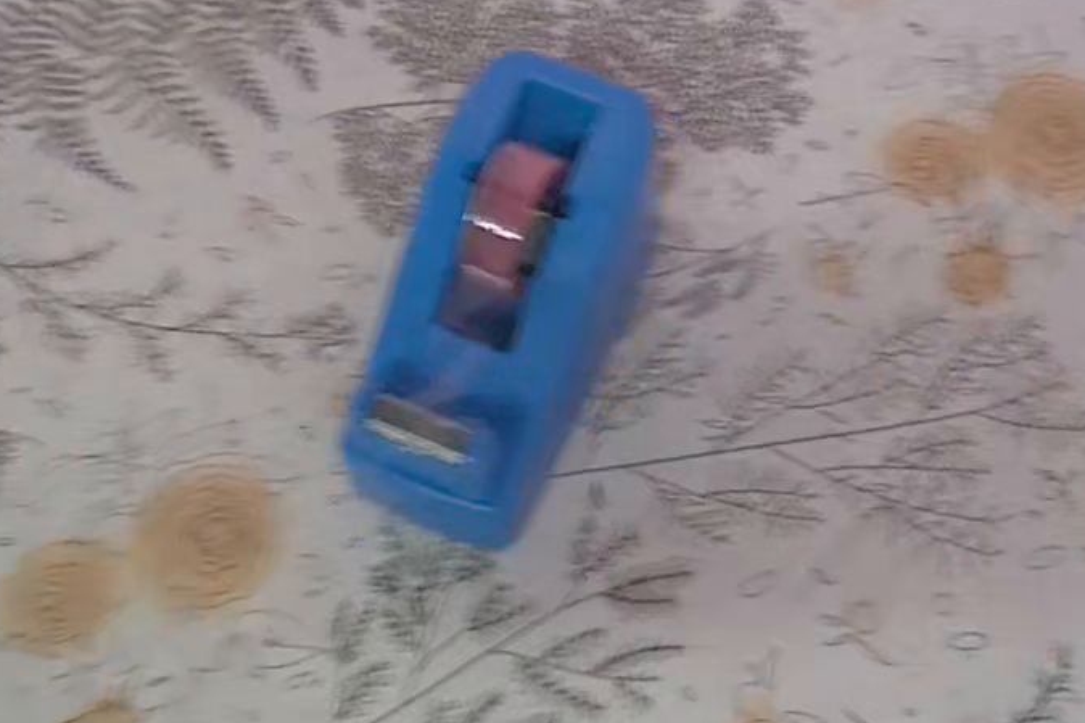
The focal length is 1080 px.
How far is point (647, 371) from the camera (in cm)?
31.6
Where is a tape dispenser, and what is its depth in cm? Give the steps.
Location: (522, 266)
Edge pixels: (429, 529), (588, 75)
Span in pixels = sqrt((588 - 429)^2 + (529 - 75)^2) = 481 px
Actual span: about 11.9 cm
Distance = focal length * actual span / span in pixels = 1080 * 11.9 / 481 = 26.7 cm
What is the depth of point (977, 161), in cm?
34.2
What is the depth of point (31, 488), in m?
0.301
